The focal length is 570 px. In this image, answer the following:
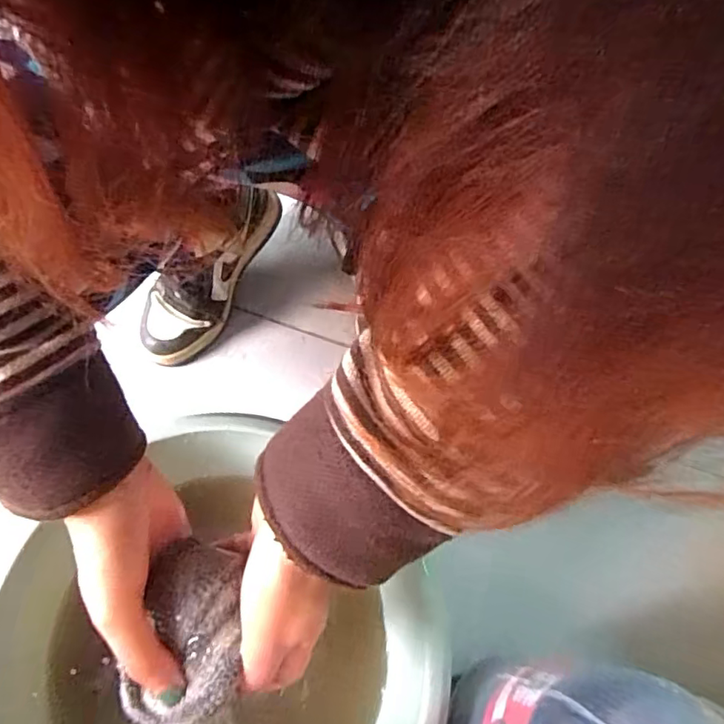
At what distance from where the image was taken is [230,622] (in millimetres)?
283

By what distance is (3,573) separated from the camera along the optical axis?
59.9 cm

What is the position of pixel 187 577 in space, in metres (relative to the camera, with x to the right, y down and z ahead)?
(-0.094, 0.115, 0.295)

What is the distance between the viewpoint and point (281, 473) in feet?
0.836

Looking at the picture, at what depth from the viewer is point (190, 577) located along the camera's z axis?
295 mm

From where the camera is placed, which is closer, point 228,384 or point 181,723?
point 181,723

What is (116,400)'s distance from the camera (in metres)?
0.291

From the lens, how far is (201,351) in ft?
2.047

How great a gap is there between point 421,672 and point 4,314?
1.133ft

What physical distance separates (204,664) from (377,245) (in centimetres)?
21.7

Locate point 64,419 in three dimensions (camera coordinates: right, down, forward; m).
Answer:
(-0.145, 0.028, 0.264)

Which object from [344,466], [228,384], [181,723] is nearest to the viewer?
[344,466]

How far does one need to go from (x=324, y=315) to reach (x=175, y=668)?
1.421ft

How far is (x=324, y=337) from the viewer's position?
651 mm

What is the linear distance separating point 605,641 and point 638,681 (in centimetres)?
24.9

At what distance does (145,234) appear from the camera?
0.931 ft

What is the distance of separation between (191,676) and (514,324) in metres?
0.236

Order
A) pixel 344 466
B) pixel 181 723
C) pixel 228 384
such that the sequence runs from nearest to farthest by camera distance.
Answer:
pixel 344 466 → pixel 181 723 → pixel 228 384

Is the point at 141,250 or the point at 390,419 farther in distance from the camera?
the point at 141,250

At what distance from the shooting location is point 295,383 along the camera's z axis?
2.113ft

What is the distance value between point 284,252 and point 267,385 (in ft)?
0.527

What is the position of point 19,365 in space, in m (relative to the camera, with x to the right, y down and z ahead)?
(-0.157, 0.002, 0.247)
